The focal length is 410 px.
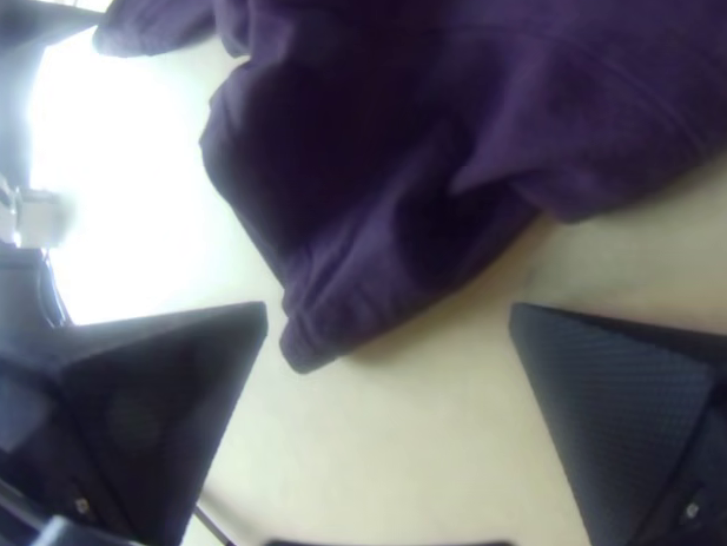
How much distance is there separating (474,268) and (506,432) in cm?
5.8

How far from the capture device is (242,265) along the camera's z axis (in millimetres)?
187

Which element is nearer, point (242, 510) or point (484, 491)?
point (484, 491)

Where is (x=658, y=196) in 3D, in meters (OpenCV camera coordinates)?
(0.084, -0.019, 0.092)

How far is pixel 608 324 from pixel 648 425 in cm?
2.2

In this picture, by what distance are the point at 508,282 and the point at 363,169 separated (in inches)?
2.38

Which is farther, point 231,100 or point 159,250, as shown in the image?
point 159,250

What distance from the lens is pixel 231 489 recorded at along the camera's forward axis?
0.711ft

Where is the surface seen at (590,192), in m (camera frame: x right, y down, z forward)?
(0.059, -0.019, 0.091)

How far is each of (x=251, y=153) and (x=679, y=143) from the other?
0.124 meters

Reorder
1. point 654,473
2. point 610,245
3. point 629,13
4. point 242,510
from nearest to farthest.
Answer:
point 654,473
point 629,13
point 610,245
point 242,510

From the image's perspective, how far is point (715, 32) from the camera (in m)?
0.059

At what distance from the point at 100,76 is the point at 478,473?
0.451 m

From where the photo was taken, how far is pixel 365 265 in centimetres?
12.9

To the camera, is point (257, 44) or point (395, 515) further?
point (395, 515)

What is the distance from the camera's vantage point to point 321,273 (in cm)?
14.1

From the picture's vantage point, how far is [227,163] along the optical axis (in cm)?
12.1

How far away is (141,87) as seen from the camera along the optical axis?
251 millimetres

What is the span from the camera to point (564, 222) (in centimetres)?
10.4

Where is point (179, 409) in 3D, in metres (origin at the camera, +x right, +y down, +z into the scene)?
(-0.038, 0.030, 0.076)

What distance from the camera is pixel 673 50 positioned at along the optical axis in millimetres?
67

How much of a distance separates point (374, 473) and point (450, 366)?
0.205ft

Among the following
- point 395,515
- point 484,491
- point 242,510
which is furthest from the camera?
point 242,510
